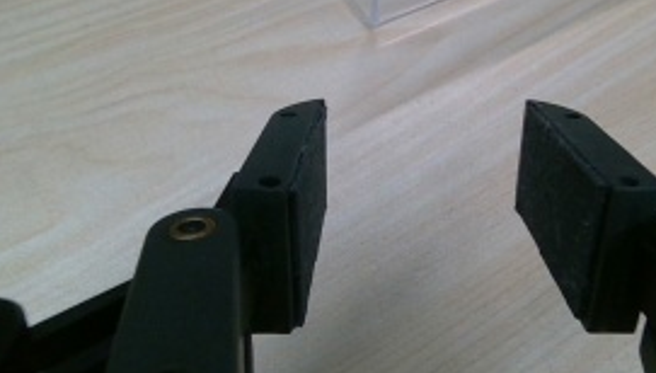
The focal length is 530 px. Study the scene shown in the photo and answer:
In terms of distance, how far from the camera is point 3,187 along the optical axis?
156mm

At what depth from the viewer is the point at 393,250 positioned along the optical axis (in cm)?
14.4

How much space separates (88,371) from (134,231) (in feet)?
0.272

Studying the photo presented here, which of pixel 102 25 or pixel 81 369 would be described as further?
pixel 102 25

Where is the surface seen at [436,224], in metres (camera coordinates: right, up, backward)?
(0.031, -0.010, -0.146)

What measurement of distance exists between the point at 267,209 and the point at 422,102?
0.320 ft

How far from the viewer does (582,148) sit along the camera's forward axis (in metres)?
0.082

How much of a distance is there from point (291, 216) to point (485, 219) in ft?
0.269

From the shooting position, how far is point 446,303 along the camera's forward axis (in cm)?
13.7

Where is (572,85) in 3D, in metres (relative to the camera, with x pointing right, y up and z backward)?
(0.082, 0.034, -0.166)

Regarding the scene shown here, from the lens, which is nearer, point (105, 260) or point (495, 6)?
point (105, 260)

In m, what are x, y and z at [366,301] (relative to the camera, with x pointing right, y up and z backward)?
(0.010, -0.029, -0.138)

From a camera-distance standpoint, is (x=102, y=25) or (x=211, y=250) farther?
(x=102, y=25)

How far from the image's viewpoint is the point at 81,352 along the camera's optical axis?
0.072 meters

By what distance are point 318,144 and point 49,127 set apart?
0.102 meters

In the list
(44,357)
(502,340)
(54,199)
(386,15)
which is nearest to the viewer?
(44,357)

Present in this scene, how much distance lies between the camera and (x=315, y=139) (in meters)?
0.098

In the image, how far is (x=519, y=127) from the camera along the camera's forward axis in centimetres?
16.0

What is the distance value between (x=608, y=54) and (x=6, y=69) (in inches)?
7.85

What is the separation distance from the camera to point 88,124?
16.4 cm

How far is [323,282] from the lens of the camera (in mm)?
141

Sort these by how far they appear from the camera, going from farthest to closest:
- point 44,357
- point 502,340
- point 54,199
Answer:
point 54,199, point 502,340, point 44,357
